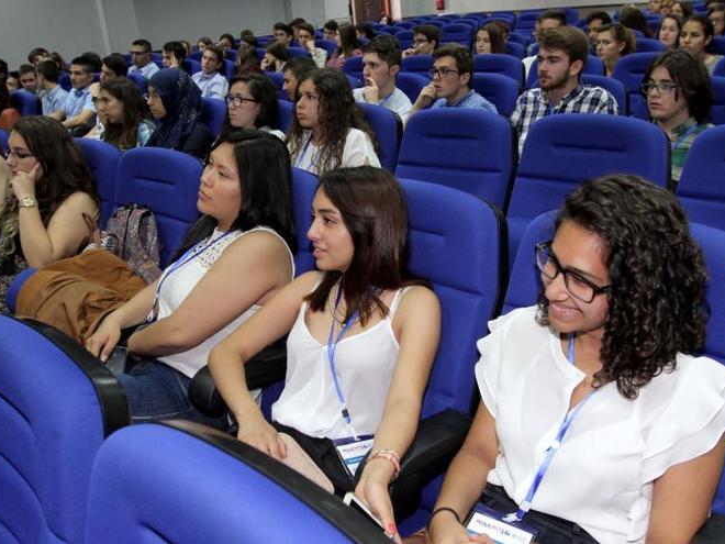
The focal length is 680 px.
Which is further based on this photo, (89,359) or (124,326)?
(124,326)

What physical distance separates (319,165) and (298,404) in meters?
1.71

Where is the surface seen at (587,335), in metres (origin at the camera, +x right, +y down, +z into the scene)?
(0.41, 0.12, 1.23)

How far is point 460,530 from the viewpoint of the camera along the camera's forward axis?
4.03ft

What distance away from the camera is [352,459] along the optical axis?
59.4 inches

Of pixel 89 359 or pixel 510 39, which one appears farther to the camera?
pixel 510 39

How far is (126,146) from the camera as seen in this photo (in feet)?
12.9

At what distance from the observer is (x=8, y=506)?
1.03m

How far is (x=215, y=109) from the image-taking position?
408cm

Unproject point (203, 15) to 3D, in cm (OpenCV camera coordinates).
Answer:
(-370, -596, 1584)

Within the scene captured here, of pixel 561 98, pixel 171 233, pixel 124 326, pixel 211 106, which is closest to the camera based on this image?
pixel 124 326

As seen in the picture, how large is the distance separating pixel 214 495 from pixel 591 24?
6817mm

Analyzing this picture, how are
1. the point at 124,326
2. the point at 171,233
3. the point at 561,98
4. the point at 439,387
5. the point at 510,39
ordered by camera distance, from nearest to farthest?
the point at 439,387 → the point at 124,326 → the point at 171,233 → the point at 561,98 → the point at 510,39

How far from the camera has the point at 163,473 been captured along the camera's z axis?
26.1 inches

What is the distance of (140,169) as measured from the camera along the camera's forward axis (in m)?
2.63

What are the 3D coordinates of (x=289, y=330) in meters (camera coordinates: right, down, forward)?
(-0.19, 0.15, 1.75)

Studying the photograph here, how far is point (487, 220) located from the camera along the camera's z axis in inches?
62.0

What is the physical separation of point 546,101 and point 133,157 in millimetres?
2077

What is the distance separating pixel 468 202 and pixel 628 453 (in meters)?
0.70

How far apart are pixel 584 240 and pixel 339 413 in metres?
0.73

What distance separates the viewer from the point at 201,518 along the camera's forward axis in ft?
2.02

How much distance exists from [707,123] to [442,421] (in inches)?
87.0
